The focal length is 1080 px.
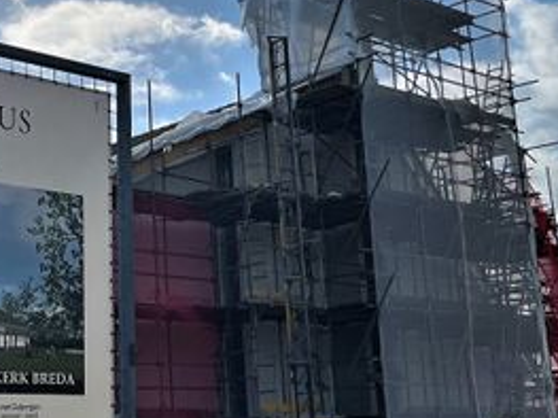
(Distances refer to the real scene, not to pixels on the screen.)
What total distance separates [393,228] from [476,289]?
2.33 meters

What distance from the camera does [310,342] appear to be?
64.6 feet

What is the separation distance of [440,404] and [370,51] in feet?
23.2

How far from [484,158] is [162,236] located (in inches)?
289

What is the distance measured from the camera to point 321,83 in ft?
72.7

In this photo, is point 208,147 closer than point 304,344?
No

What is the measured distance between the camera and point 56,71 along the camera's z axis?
13.3m

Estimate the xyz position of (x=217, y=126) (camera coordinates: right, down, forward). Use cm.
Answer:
(-130, -174, 2288)

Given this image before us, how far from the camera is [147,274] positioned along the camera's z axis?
20160mm

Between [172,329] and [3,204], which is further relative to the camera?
[172,329]

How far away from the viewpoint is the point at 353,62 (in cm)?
2198

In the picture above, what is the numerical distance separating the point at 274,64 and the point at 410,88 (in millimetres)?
3868

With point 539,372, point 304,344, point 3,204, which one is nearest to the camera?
point 3,204

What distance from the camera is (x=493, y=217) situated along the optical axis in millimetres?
23250

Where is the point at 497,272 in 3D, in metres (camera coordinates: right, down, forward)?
(4.39, 1.32, 23.03)

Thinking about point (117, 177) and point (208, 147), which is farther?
point (208, 147)

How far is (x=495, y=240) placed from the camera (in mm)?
23137

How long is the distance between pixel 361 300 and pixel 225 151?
4386 millimetres

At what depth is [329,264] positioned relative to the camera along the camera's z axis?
72.9ft

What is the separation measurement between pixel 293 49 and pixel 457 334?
22.2 ft

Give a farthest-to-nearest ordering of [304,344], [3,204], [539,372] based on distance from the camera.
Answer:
[539,372]
[304,344]
[3,204]

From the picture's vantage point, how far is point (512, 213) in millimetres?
23547

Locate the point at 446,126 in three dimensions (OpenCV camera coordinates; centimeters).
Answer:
(331, -165, 2271)
